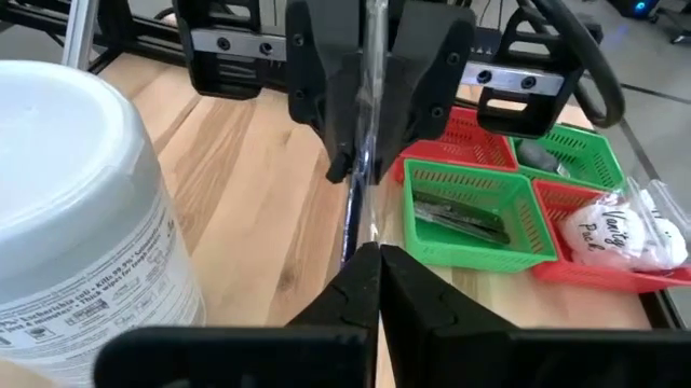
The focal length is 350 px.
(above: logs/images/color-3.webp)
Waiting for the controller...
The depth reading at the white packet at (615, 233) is thirty-seven centimetres.
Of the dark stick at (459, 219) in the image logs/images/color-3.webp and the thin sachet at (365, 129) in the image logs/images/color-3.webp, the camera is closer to the thin sachet.
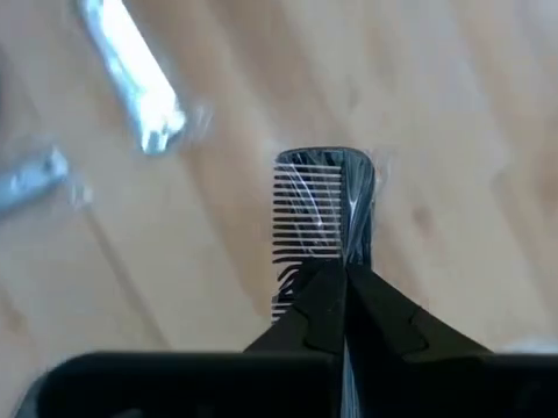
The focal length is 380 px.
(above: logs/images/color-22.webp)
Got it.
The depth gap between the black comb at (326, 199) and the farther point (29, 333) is six centimetres.
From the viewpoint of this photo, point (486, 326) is twenty-one centimetres away.
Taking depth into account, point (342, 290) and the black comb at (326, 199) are three centimetres apart.
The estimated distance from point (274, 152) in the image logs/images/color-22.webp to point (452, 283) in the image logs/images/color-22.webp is twelve centimetres.
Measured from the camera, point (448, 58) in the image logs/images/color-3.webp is fourteen centimetres away.
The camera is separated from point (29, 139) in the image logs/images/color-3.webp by thirteen centimetres.
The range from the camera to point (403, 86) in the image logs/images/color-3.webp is twelve centimetres.
